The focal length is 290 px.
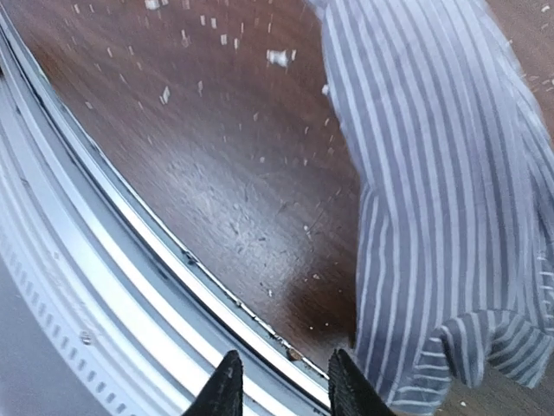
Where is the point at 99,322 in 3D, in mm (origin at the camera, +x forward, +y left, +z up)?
(159, 120, -77)

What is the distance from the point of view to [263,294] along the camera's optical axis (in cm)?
13.8

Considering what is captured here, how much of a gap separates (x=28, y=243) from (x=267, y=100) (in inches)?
8.43

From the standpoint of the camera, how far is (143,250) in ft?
0.511

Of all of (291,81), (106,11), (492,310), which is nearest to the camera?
(492,310)

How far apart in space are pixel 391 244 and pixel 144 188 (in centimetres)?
12.8

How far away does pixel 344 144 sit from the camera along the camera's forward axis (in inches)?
5.07

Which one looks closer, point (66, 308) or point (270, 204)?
point (270, 204)

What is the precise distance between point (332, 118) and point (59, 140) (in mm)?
190

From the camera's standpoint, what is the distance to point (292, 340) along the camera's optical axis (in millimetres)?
136

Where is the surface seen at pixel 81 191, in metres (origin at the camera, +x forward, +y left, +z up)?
(0.164, 0.131, 0.010)

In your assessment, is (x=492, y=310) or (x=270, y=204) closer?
(x=492, y=310)

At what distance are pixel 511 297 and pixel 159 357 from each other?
0.607ft

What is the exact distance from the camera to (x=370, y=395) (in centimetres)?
6.2

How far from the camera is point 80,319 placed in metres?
0.162

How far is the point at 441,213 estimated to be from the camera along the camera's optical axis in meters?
0.102

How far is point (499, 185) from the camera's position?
95 millimetres
